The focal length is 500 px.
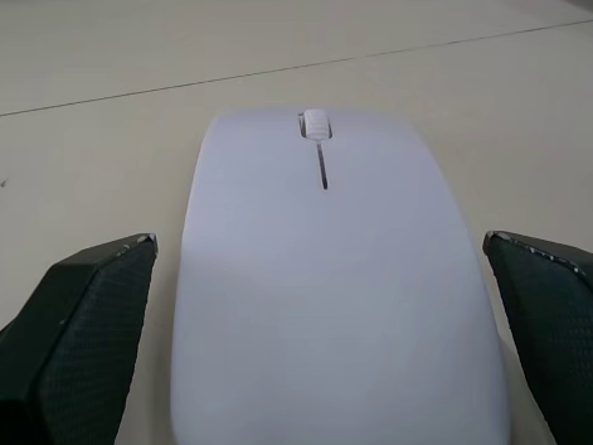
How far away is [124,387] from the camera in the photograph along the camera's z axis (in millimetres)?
81

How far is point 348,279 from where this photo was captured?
9.1 cm

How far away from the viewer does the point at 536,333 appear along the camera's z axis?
85mm

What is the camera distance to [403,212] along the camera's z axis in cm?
10.6

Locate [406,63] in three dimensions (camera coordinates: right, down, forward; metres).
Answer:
(0.047, -0.069, 0.214)

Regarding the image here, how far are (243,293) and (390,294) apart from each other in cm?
2.6

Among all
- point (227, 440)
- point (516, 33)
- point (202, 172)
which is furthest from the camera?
point (516, 33)

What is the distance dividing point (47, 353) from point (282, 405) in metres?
0.035

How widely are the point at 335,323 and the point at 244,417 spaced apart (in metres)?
0.021

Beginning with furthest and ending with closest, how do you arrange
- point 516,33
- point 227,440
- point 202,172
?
point 516,33 → point 202,172 → point 227,440

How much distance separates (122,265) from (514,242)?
7.2 centimetres

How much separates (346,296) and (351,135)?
0.171 feet

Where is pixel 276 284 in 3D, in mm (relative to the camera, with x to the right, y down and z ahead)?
(-4, 11, 90)

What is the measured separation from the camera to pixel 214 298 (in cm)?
8.8

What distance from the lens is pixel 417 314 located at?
0.285ft

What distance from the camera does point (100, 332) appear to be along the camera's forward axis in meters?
0.072

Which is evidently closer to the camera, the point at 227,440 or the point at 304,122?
the point at 227,440

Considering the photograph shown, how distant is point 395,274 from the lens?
93 millimetres

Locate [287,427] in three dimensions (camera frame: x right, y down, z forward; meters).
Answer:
(-0.001, 0.030, 0.074)

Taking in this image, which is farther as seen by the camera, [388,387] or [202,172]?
[202,172]

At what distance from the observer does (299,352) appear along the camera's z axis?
81 millimetres
